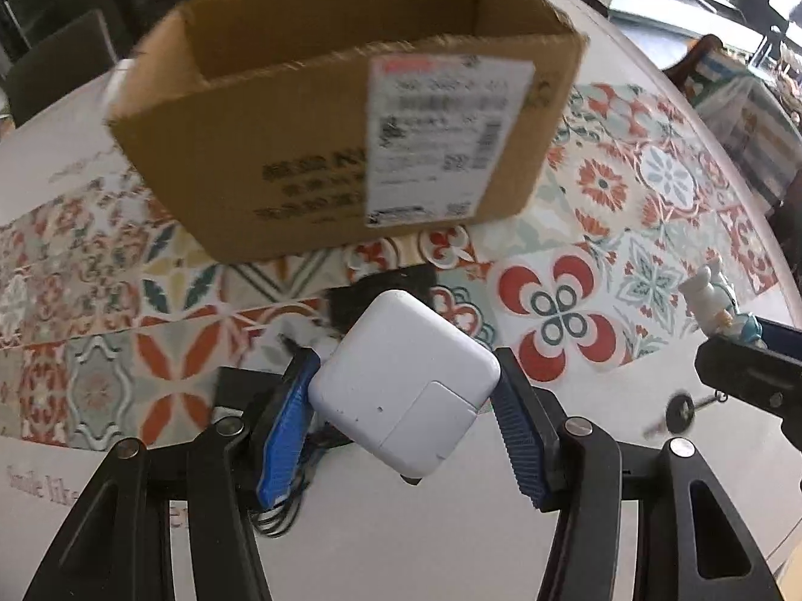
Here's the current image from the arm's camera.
In reality, the white charger block is 43 mm wide.
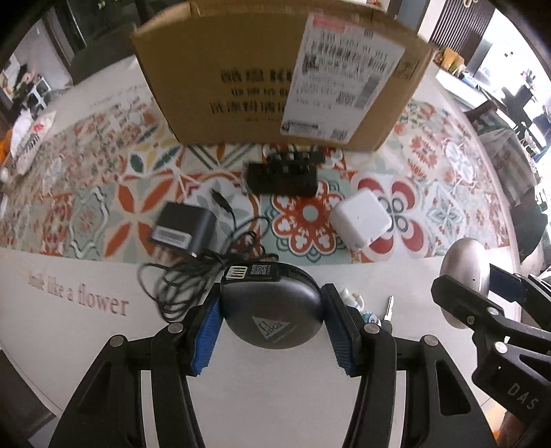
In reality, the dark round case is 51 mm wide.
